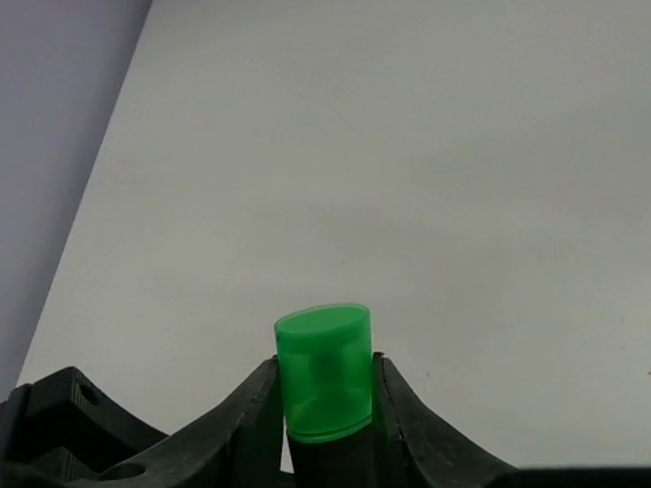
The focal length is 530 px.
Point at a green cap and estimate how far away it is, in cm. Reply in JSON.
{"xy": [322, 341], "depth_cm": 13.5}
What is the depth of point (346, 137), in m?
0.344
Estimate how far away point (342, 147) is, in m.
0.343
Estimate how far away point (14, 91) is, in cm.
50.3
